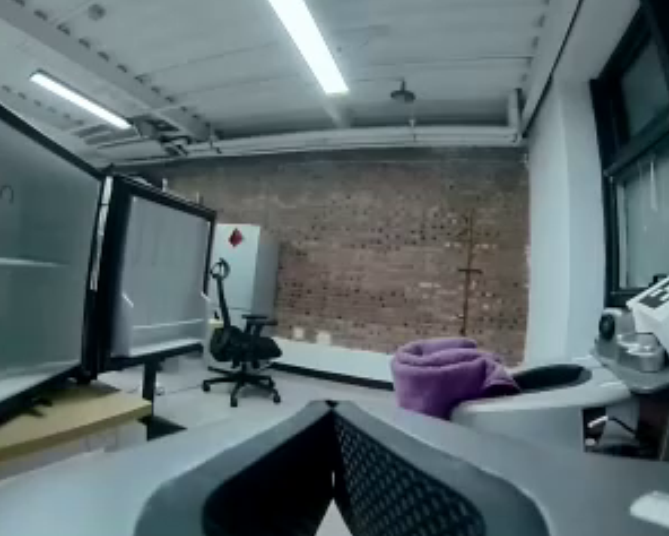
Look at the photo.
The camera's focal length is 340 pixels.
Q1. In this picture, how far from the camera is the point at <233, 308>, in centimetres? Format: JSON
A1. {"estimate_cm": 316.4}

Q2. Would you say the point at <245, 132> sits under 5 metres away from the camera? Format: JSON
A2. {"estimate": true}

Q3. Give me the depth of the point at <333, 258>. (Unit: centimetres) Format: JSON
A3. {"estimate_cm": 362.5}

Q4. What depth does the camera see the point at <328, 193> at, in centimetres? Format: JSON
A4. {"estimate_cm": 370.1}

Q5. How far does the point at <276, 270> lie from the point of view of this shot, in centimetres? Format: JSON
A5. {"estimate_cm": 370.8}

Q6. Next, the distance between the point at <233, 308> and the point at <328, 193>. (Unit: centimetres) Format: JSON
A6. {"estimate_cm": 159.7}

